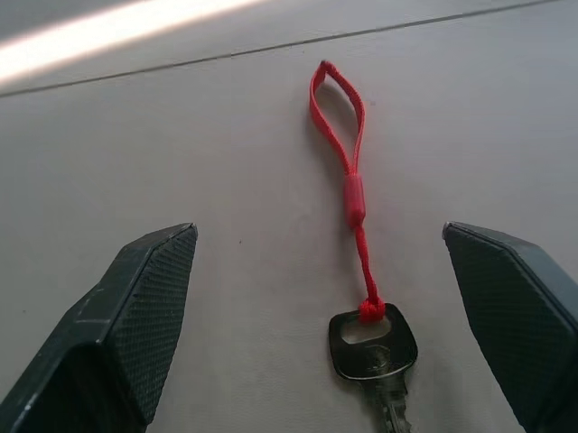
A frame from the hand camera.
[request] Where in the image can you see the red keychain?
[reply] 348,181
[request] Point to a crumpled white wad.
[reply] Not found
